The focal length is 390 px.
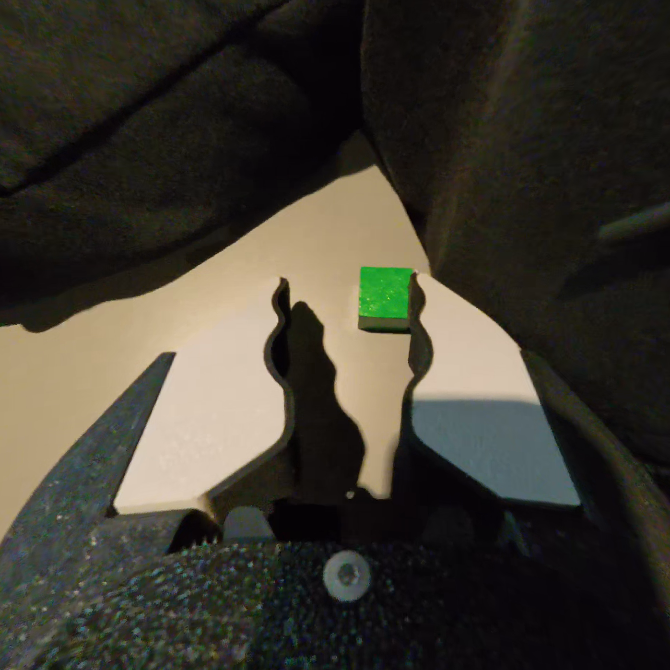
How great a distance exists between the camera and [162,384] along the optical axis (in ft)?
0.282

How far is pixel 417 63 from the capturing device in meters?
0.107

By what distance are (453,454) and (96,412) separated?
0.143 meters

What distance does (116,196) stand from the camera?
137 millimetres

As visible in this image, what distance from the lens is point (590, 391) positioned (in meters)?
0.092

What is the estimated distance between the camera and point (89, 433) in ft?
0.251

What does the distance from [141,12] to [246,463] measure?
13.3 centimetres

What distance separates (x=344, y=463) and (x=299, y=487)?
0.019 meters

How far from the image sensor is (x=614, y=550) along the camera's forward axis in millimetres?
57

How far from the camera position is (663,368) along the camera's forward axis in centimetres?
7.1

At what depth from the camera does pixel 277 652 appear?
0.046 metres

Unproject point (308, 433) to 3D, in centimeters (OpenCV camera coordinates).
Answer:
(-1.0, 3.8, 15.2)

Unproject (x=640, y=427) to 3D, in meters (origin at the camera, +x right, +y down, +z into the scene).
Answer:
(0.067, 0.020, 0.083)

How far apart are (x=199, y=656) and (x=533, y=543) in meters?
0.046

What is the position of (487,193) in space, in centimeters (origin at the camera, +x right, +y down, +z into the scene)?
(4.0, -3.7, 9.7)

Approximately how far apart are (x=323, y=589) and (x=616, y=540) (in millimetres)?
44

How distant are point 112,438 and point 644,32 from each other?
109 millimetres

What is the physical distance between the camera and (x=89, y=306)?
0.543 ft
